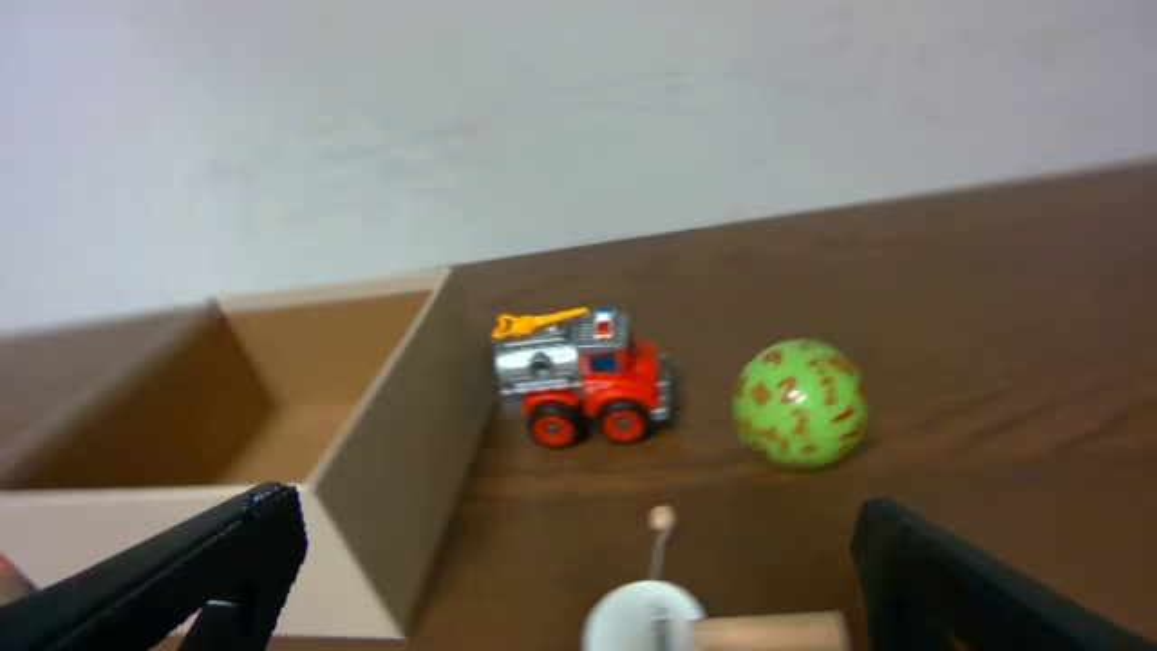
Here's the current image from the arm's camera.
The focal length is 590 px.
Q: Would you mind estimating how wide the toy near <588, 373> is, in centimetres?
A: 6.7 cm
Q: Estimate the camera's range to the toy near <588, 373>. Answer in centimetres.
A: 33.6 cm
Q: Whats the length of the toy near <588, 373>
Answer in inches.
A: 4.1 in
